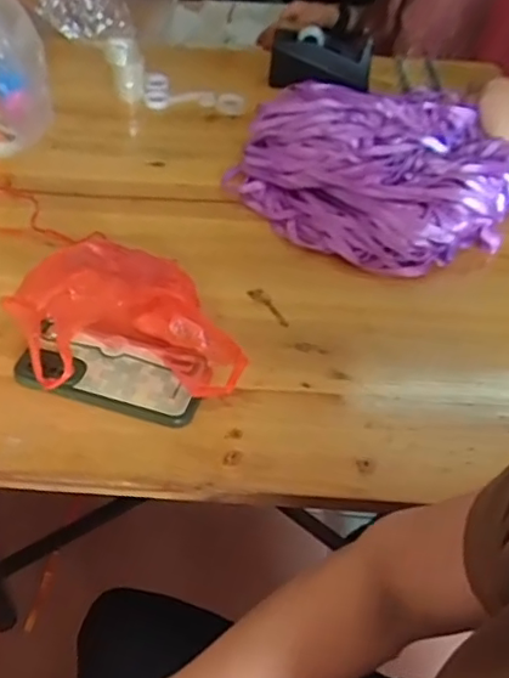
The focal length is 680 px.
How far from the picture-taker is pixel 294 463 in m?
0.547

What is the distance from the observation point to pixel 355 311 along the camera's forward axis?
0.685 metres

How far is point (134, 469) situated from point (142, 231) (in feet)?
1.068

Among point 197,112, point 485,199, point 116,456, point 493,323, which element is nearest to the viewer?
point 116,456

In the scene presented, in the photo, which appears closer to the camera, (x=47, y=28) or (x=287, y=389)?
(x=287, y=389)

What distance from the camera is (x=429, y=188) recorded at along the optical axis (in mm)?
770

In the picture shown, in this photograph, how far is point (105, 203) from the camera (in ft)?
2.625

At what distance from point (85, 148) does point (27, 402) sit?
43.3cm

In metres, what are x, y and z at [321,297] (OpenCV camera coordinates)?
(0.068, -0.043, 0.707)

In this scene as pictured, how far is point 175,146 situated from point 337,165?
25.0 cm

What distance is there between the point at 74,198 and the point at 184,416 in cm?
35.9

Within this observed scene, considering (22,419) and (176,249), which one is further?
(176,249)

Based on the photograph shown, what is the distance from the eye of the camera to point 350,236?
75.6cm

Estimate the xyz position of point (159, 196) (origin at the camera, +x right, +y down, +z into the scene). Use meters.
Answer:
(-0.115, -0.173, 0.828)

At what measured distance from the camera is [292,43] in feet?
3.288

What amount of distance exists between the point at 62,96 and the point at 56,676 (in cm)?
100.6

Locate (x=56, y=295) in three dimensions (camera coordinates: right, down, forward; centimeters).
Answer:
(-17.7, -3.8, 60.3)

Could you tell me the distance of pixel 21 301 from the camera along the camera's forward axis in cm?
62.2

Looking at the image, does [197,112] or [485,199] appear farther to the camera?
[197,112]

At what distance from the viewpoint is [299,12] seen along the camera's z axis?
1826 mm

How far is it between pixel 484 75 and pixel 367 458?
849mm

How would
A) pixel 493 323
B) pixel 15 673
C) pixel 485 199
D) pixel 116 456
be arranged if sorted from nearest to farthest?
pixel 116 456
pixel 493 323
pixel 485 199
pixel 15 673

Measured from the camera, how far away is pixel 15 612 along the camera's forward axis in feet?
3.869
